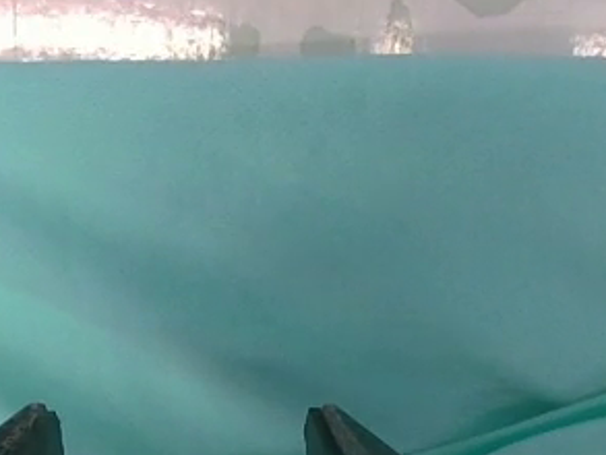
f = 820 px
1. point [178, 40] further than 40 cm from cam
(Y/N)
N
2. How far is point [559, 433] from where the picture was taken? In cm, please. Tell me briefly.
About 17.2 cm from the camera.
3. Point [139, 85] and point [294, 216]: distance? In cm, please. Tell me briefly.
4.4 cm
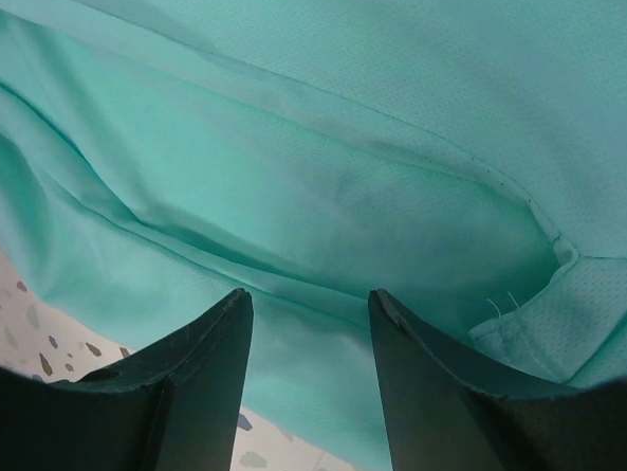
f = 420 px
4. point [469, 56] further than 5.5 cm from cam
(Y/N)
Y
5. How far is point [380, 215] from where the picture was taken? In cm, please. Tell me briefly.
About 14.6 cm from the camera.
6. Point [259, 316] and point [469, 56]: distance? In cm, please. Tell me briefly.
12.2 cm
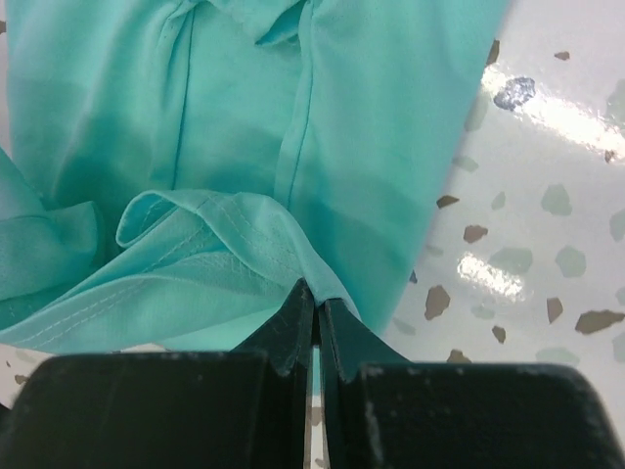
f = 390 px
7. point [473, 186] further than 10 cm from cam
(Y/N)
Y
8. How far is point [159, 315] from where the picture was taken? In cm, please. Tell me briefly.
About 19.1 cm from the camera.
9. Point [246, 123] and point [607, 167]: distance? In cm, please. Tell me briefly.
16.2 cm
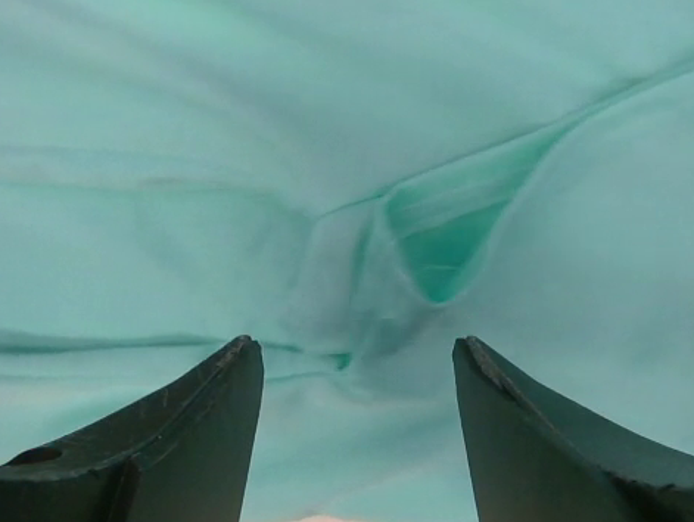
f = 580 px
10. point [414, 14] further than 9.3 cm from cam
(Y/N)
Y
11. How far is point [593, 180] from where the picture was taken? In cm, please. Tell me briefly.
About 19.1 cm from the camera.
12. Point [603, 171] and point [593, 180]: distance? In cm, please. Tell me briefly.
0.4 cm
